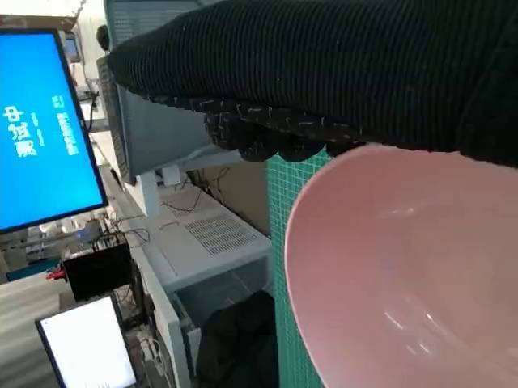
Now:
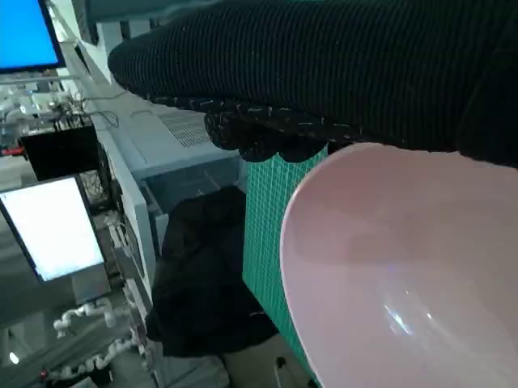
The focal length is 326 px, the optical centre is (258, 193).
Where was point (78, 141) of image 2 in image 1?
[113, 260]
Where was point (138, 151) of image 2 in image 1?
[169, 264]
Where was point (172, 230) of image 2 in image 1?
[206, 347]
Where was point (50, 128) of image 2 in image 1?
[89, 249]
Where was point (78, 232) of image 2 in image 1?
[112, 352]
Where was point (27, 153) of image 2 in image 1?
[68, 275]
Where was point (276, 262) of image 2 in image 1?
out of view
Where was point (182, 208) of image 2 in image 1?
[214, 322]
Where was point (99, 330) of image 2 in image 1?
out of view
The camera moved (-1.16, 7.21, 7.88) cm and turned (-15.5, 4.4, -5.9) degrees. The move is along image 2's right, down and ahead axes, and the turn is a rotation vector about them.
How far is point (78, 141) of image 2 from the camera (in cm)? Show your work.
In image 1: (113, 260)
Lens distortion: small
With the camera's turn undone = (113, 260) rotated by (15.5, -4.4, 5.9) degrees = (82, 155)
Parallax in y = 155 - 141 = 14 px
Pixels from centre = 155 - 193 = -38 px
Depth = (focal length * move down - pixels from centre * move ahead) / parallax = (326 * 7.21 - (-38) * 7.88) / 14 = (2350.46 - (-299.44)) / 14 = 2649.9 / 14 = 189.3 cm
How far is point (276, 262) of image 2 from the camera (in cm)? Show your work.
In image 1: out of view, so can't triangulate
Estimated depth ≈ 43.8 cm
